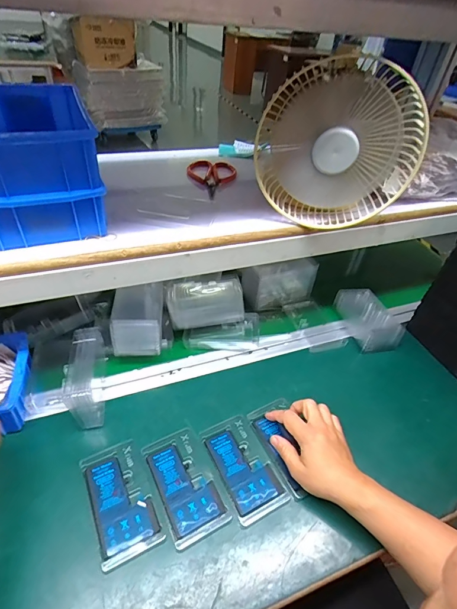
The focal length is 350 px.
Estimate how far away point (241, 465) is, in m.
0.460
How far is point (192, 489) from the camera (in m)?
0.439
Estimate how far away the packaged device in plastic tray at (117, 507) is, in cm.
42.2
